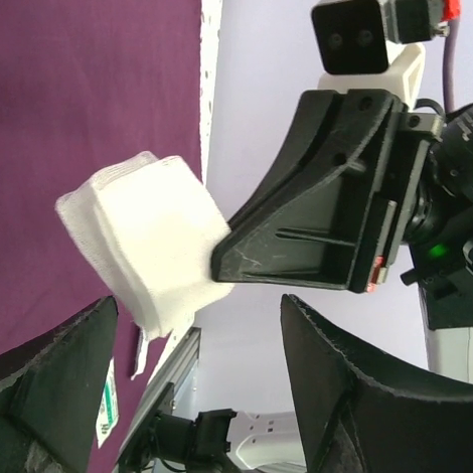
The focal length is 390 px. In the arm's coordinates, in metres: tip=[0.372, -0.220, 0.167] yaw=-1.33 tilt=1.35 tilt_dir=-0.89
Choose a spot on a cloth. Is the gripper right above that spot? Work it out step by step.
Cloth: pixel (144, 220)
Spot straight below the gripper: (176, 296)
Error right in the picture: about 0.002 m
Error up in the picture: about 0.028 m
Picture right, in the arm's axes = (cos(yaw), sin(yaw)) = (cos(-1.33), sin(-1.33)) = (0.238, -0.971)
Picture up, in the arm's axes = (-sin(yaw), cos(yaw)) = (0.971, 0.238)
Move = error right * picture right + error up * picture up = 0.002 * (0.238, -0.971) + 0.028 * (0.971, 0.238) = (0.028, 0.005) m
Target = tip + move = (0.372, -0.220) + (0.028, 0.005) = (0.400, -0.215) m
Length of the move = sqrt(0.028^2 + 0.005^2) = 0.028 m
Lined up (within 0.02 m)? 0.028 >= 0.02, so no
